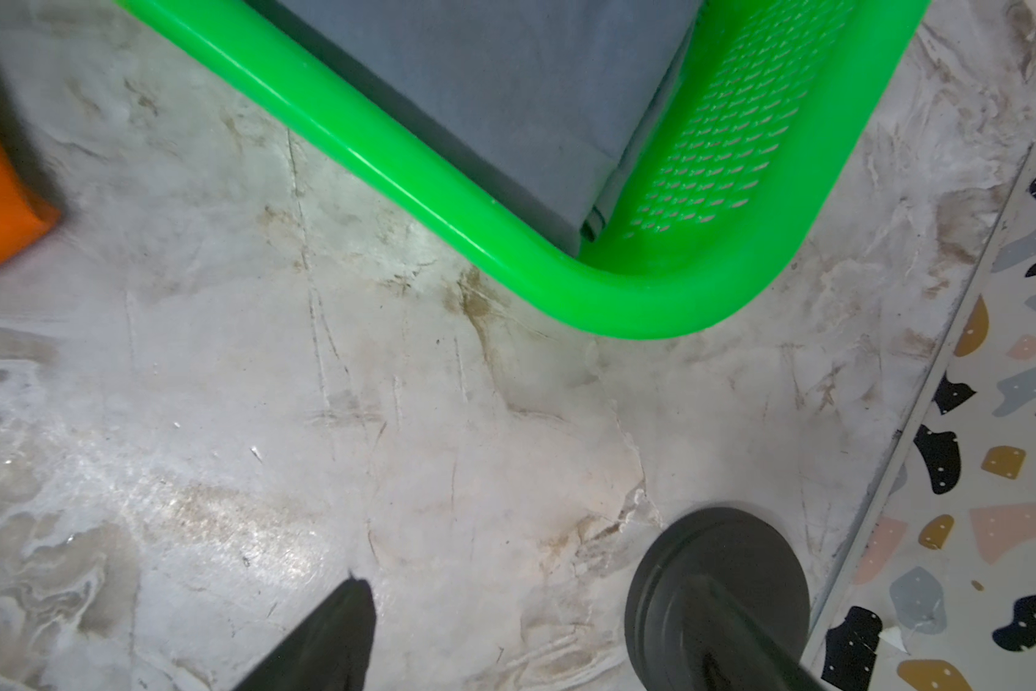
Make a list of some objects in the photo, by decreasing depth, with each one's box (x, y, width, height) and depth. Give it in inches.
- green plastic basket: [119, 0, 809, 339], 6.3 in
- gray folded cloth: [246, 0, 456, 256], 5.7 in

